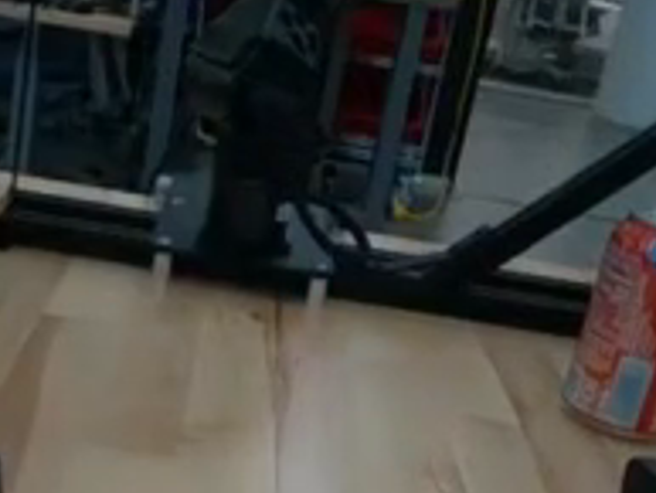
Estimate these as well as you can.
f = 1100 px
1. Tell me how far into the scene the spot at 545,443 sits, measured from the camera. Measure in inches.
23 inches, roughly.
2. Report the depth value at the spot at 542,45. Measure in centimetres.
The depth is 437 centimetres.
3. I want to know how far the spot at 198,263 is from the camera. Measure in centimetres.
Somewhere near 74 centimetres.
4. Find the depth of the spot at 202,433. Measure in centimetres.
Estimated at 53 centimetres.
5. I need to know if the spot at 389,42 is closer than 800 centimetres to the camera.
Yes.
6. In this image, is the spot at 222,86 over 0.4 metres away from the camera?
Yes.
